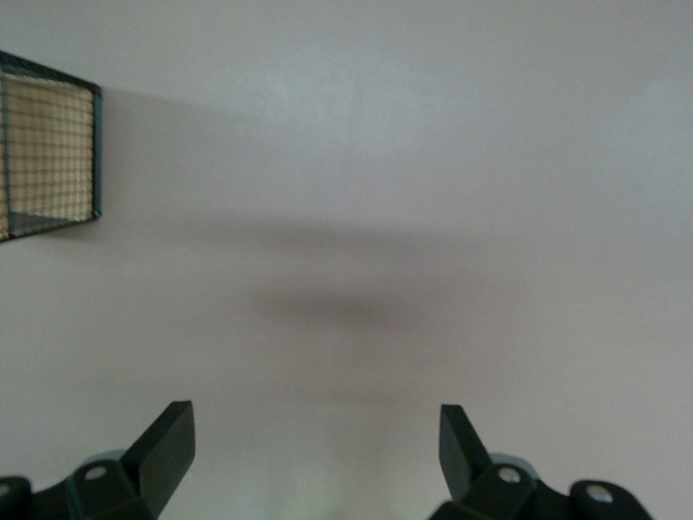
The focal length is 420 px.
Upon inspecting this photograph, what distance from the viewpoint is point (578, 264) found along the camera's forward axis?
0.559m

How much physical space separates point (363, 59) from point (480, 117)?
0.516ft

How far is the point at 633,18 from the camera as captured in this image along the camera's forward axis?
490 mm

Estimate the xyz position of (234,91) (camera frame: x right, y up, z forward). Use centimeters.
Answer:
(-13.5, 20.0, 49.0)

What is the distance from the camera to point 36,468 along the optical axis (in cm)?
59.6

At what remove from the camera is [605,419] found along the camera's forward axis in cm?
61.8

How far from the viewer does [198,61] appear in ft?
1.578

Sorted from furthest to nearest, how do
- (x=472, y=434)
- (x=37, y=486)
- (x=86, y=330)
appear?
1. (x=37, y=486)
2. (x=86, y=330)
3. (x=472, y=434)

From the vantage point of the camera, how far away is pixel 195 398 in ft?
1.907

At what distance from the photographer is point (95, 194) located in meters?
0.503

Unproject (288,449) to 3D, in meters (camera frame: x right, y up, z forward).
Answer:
(-0.088, -0.272, 0.607)

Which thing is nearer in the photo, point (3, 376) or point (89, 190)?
point (89, 190)

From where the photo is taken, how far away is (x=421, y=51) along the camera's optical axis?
1.603ft

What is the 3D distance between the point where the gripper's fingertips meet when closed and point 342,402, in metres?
0.450

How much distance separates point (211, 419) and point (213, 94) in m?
0.433

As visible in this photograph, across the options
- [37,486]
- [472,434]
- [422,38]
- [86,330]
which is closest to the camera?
[472,434]

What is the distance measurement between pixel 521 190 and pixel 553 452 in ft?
1.317

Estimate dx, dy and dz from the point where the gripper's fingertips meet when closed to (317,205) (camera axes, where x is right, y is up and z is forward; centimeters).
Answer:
(-2.9, 13.0, 36.1)

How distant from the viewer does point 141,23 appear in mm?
469

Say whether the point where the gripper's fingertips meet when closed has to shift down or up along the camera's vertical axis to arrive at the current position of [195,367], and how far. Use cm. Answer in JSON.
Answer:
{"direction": "down", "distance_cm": 8.5}

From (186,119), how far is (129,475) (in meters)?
0.464

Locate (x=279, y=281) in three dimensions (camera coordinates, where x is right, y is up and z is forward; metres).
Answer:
(-0.090, -0.025, 0.546)

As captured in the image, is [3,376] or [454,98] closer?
[454,98]

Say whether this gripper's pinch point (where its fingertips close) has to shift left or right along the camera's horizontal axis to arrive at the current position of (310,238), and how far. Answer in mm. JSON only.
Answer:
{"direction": "left", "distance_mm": 39}

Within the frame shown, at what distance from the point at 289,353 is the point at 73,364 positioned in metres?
0.293

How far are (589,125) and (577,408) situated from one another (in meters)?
0.400

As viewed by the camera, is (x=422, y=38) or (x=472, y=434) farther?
(x=422, y=38)
